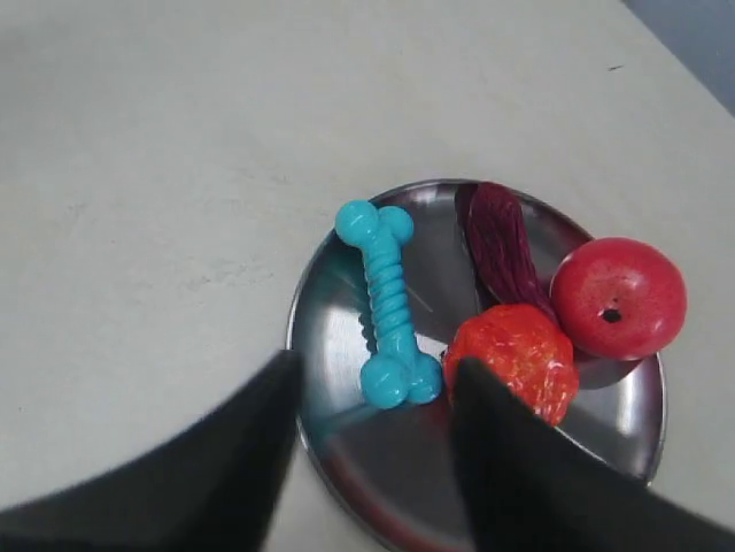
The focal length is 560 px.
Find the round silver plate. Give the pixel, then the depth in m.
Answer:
[345, 345], 0.371 m

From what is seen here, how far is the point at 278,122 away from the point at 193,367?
0.192m

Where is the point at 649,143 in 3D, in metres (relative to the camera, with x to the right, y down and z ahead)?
(0.261, -0.100, 0.526)

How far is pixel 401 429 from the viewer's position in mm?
365

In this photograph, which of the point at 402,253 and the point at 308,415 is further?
the point at 402,253

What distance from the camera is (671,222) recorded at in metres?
0.492

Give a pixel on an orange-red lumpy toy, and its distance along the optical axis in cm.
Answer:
(517, 357), 33.2 cm

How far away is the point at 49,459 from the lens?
1.026ft

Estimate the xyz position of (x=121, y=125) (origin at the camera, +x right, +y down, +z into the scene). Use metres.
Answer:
(-0.172, -0.088, 0.401)

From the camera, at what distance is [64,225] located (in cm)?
36.4

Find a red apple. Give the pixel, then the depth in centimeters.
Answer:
(618, 297), 35.7 centimeters

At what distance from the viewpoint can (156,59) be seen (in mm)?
431

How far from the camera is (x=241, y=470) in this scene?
72mm

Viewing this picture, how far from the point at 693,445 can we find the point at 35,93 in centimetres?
52.8

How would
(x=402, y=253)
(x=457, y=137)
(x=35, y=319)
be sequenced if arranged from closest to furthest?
1. (x=35, y=319)
2. (x=402, y=253)
3. (x=457, y=137)

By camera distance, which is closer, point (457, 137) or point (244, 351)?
point (244, 351)

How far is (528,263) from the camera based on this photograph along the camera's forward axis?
396 millimetres

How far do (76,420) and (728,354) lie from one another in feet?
1.531

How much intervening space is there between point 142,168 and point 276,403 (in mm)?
338

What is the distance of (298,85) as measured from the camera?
451 mm

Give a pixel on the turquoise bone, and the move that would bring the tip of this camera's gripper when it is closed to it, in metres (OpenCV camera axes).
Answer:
(386, 304), offset (0.011, -0.001, 0.237)
